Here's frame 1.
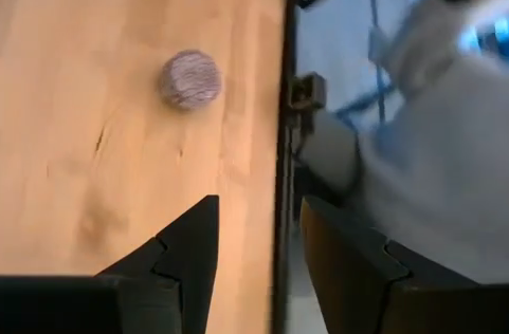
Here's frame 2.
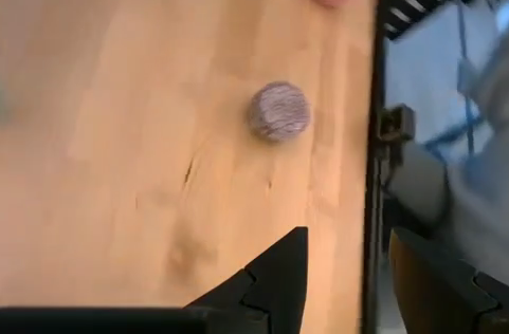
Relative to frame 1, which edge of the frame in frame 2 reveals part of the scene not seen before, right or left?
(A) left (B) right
A
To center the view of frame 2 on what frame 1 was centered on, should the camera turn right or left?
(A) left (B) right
B
